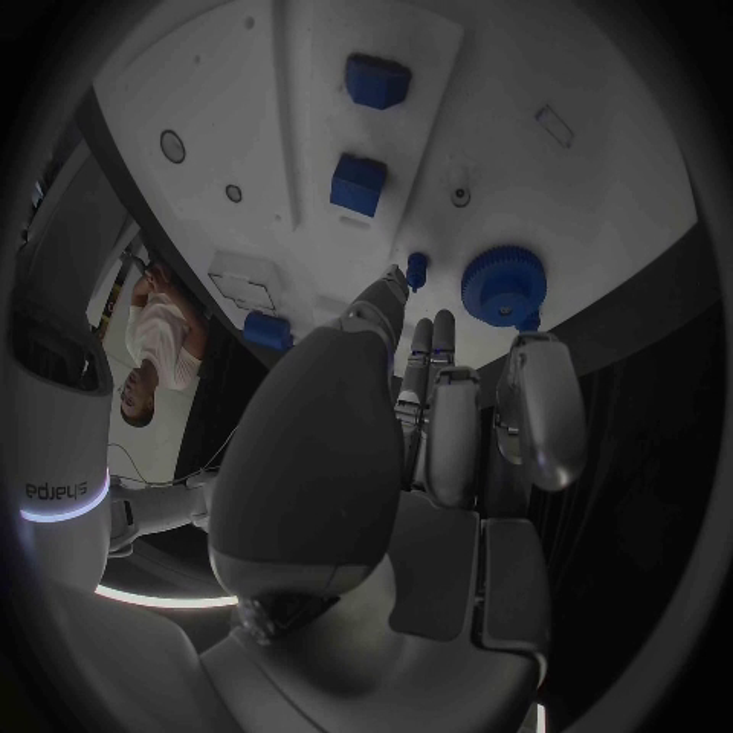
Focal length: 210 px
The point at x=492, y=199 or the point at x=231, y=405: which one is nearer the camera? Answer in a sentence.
The point at x=492, y=199 is nearer.
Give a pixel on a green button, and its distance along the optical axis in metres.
I can't answer that: there isn't a green button in the photo.
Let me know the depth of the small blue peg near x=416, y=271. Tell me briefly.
0.129 m, roughly.
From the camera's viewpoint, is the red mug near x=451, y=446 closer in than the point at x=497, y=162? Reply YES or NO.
I'd need a view that shows the red mug, and this one doesn't.
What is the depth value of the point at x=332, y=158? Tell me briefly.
Maybe 0.079 m.
